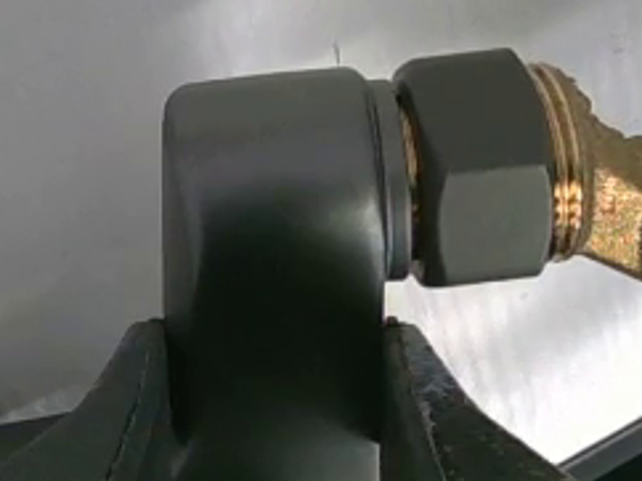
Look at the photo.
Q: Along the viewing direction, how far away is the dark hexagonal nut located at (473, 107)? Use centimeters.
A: 12cm
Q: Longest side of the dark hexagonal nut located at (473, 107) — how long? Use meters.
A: 0.03m
